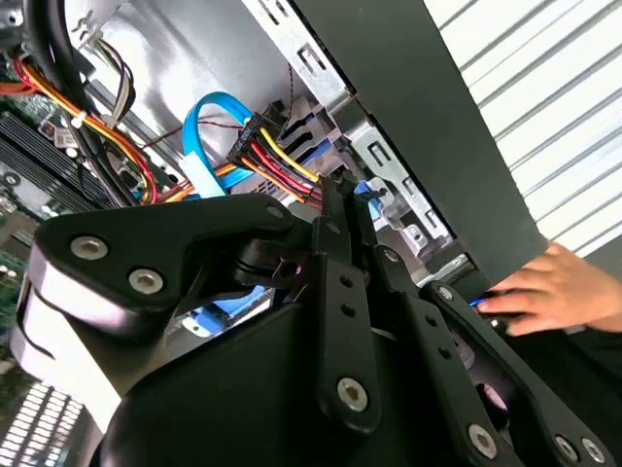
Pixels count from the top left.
depth at the point at [147, 435]: 2 inches
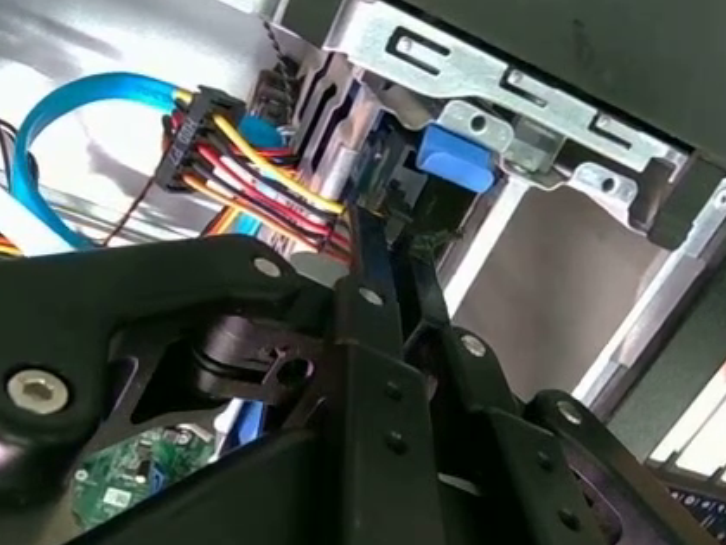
depth at the point at [545, 314]: 9 inches
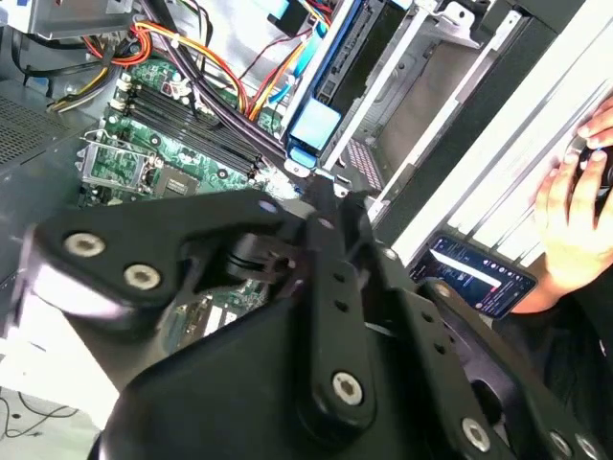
depth at the point at [558, 15]: 8 inches
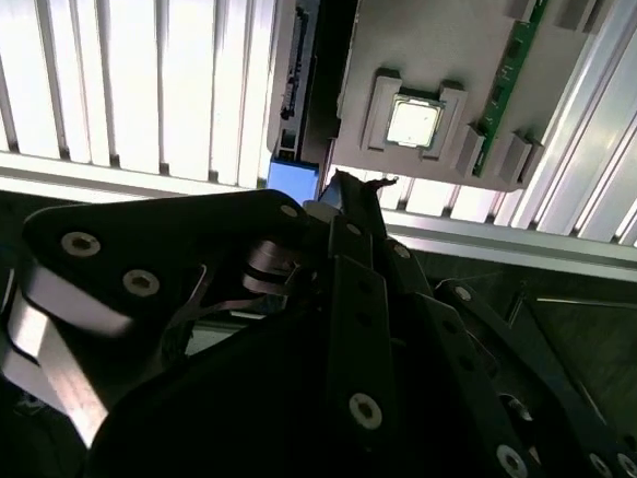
depth at the point at [615, 329]: 57 inches
